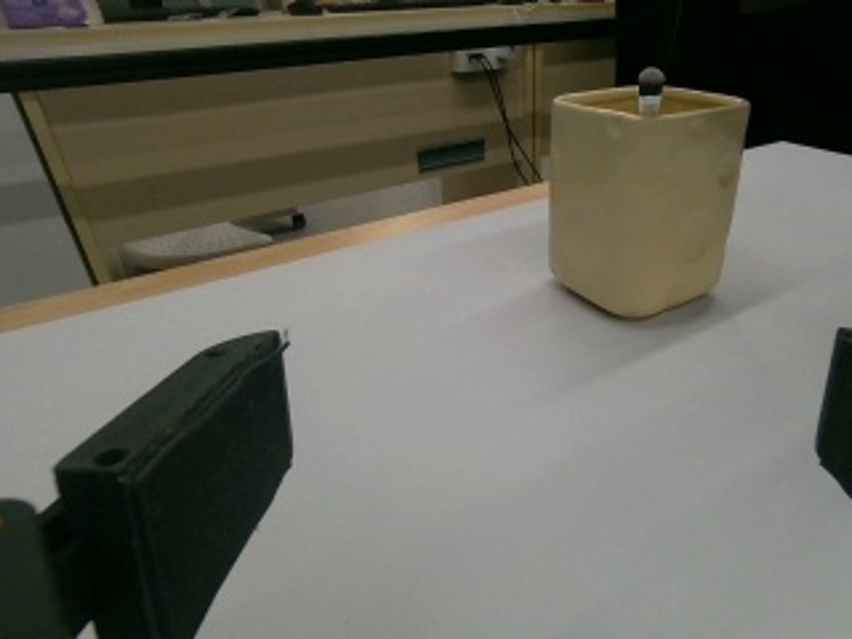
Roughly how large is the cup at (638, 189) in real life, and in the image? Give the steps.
Real size: about 12.3 cm
Edges: (620, 315), (657, 67)
Size in pixels = sqrt((657 - 620)^2 + (315 - 67)^2) = 251 px
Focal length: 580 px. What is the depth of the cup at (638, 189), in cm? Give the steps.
Distance = focal length * real size / size in pixels = 580 * 12.3 / 251 = 28.4 cm
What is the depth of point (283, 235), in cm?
209.5
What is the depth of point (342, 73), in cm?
135.8
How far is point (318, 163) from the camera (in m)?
1.434
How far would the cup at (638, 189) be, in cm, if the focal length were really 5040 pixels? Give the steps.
Distance = focal length * real size / size in pixels = 5040 * 12.3 / 251 = 247.0 cm
